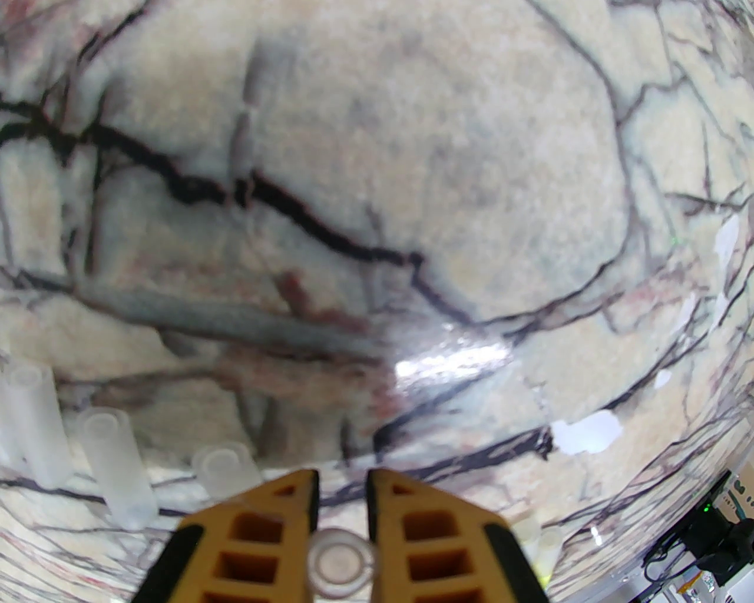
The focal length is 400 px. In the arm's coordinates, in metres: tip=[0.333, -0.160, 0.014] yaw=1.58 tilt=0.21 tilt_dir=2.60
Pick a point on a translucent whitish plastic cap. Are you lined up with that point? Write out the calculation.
Translucent whitish plastic cap: pixel (341, 562)
Spot straight below the gripper: (318, 455)
Offset right in the image ≈ -0.001 m
Offset up in the image ≈ 0.010 m (measured parallel to the ground, though from here the point appears below the landing spot)
Image right, in the arm's axes = (cos(yaw), sin(yaw)) = (cos(1.58), sin(1.58)) = (-0.009, 1.000)
Image up, in the arm's axes = (-sin(yaw), cos(yaw)) = (-1.000, -0.009)
Move = offset right × image right + offset up × image up = -0.001 × (-0.009, 1.000) + 0.010 × (-1.000, -0.009) = (-0.010, -0.001) m
Target = tip + move = (0.333, -0.160) + (-0.010, -0.001) = (0.323, -0.161) m
Length of the move = √((-0.010)² + (-0.001)²) = 0.010 m
Lined up (within 0.02 m)? 0.010 < 0.02, so yes
